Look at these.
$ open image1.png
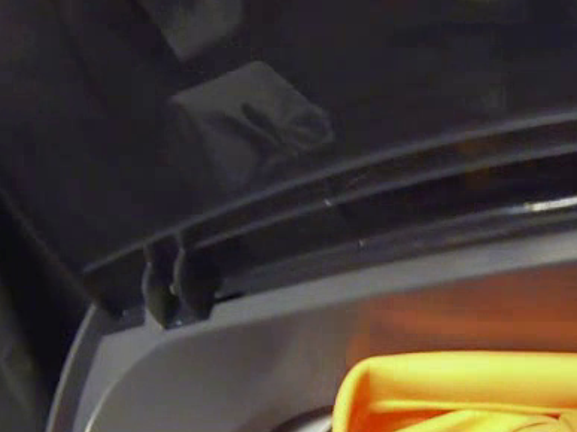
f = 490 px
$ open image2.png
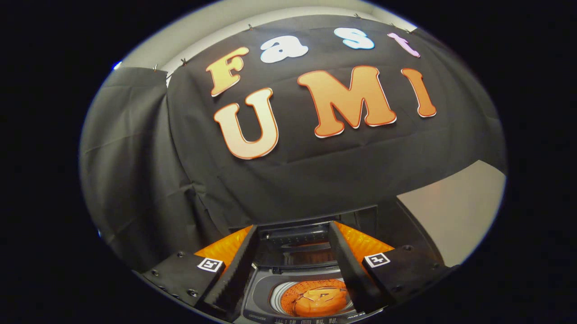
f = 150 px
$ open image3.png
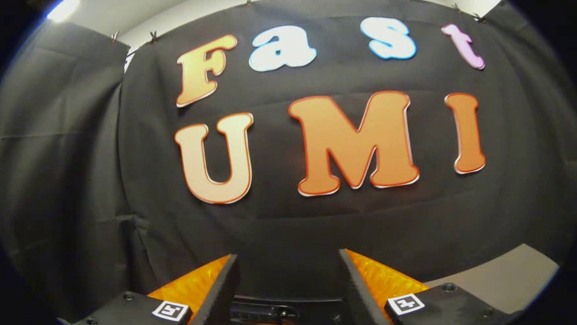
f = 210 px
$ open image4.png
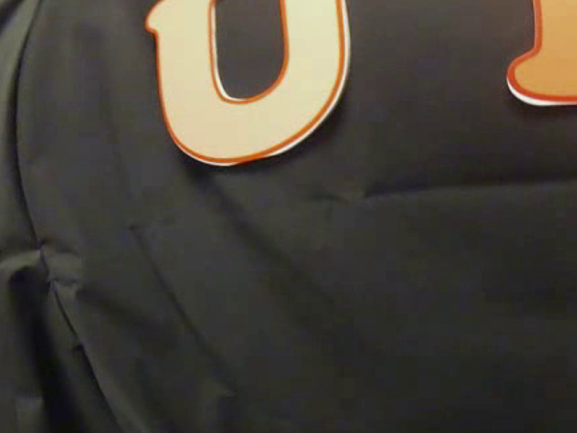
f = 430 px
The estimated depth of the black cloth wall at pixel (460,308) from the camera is 36.7 centimeters.
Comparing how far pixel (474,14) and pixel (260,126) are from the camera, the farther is pixel (260,126).
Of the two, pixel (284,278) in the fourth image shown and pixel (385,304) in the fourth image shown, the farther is pixel (284,278) in the fourth image shown.
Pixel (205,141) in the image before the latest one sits 65.2 centimeters from the camera.
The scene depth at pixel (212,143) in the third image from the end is 63.8 centimeters.
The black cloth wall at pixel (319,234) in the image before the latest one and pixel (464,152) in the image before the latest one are 54.2 centimeters apart.
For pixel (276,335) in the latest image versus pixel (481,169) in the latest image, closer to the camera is pixel (481,169) in the latest image.
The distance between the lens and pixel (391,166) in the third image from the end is 50.2 centimeters.
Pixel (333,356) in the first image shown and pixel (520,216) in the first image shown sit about 8.4 centimeters from each other.
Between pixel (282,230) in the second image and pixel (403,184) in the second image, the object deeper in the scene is pixel (403,184) in the second image.
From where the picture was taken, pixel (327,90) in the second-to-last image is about 57.2 centimeters away.
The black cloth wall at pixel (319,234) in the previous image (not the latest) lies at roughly 56.8 centimeters from the camera.
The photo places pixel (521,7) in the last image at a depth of 28.7 centimeters.
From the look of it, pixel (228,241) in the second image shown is 10.2 centimeters from the camera.
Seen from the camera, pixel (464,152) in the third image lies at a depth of 47.4 centimeters.
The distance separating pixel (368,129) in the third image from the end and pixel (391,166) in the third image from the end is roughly 19.5 centimeters.
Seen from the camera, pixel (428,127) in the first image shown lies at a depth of 13.3 centimeters.
